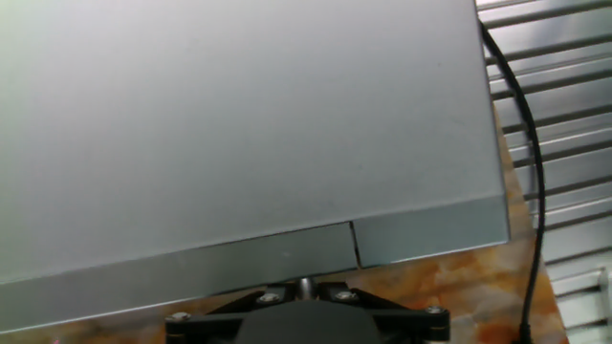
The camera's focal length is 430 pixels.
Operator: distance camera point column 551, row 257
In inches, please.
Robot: 19.9 inches
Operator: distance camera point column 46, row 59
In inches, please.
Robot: 7.7 inches
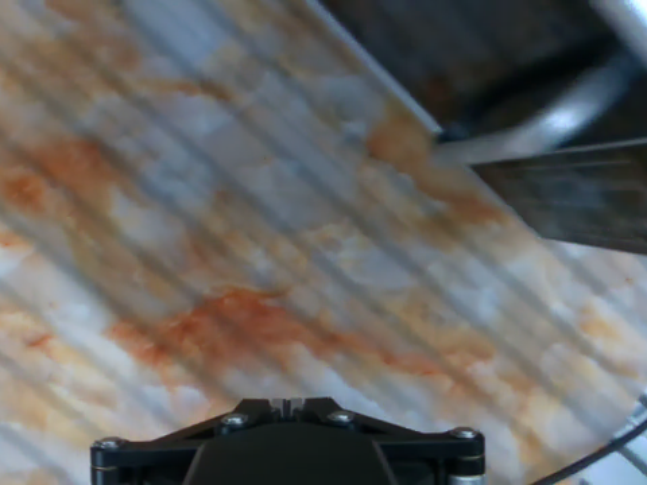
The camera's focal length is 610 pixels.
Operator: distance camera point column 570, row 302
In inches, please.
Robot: 19.0 inches
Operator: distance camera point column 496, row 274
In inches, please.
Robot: 18.6 inches
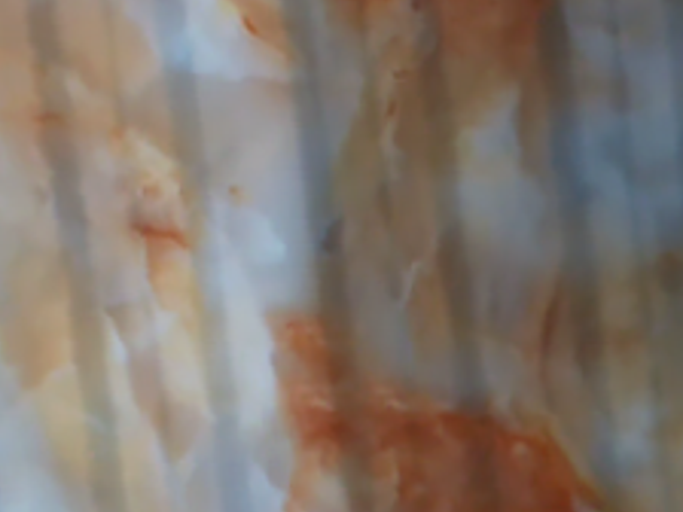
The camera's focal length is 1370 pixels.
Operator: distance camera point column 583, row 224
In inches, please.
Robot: 17.6 inches
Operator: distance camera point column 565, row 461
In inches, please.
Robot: 17.9 inches
